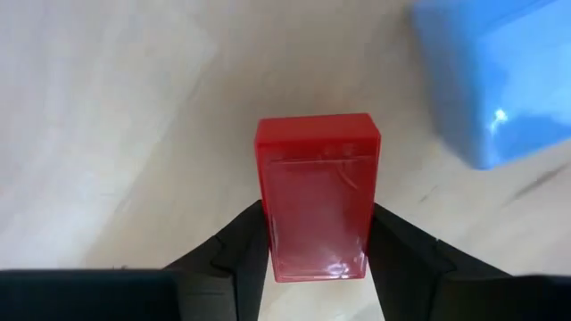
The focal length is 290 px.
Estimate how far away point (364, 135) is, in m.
0.08
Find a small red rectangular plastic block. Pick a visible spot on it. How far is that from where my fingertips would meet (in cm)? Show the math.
Where the fingertips would meet: at (314, 214), depth ~ 11.0 cm
Small red rectangular plastic block: at (318, 151), depth ~ 7.9 cm
Ahead = object depth - fingertip depth = 7.9 - 11.0 = -3.1 cm
Right of the fingertips ~ -0.2 cm
Down from the fingertips ~ -2.2 cm
Total distance = sqrt(ahead**2 + right**2 + down**2) = sqrt((-3.1)**2 + (-0.2)**2 + (-2.2)**2) = 3.8 cm
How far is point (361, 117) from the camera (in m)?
0.09
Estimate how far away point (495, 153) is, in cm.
9.1
